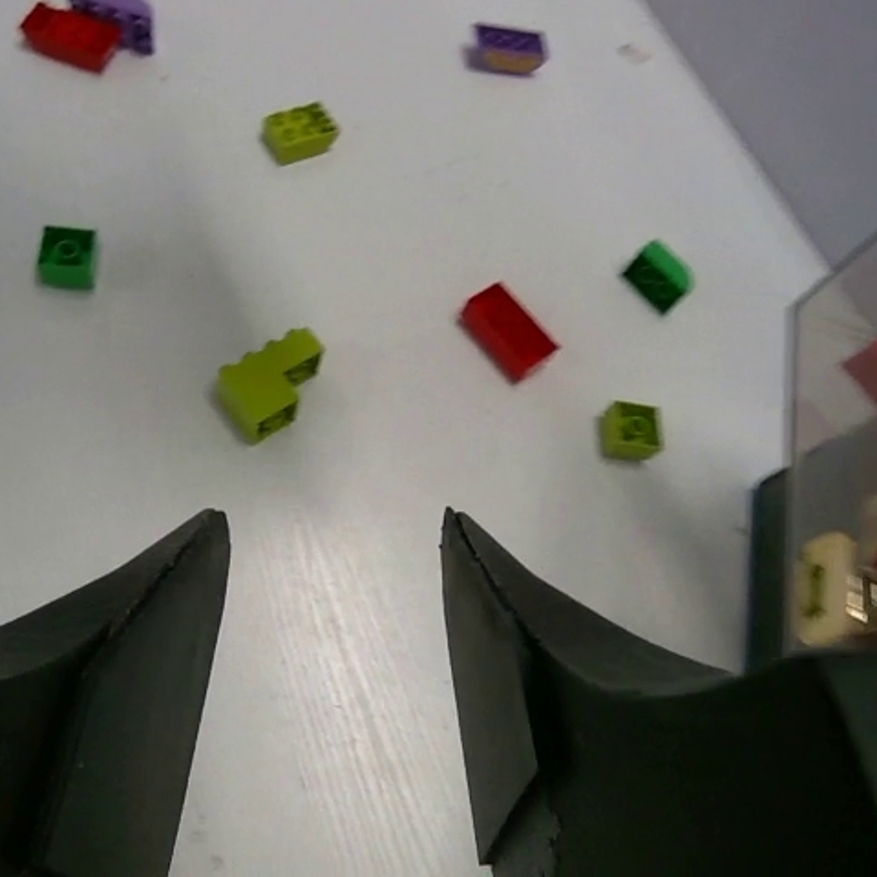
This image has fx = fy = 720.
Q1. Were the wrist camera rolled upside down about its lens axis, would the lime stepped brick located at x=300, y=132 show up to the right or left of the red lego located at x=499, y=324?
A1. Right.

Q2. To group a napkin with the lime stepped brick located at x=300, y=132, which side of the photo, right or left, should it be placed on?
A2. Left.

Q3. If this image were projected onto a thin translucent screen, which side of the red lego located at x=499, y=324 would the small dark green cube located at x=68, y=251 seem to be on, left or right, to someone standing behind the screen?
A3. Right.

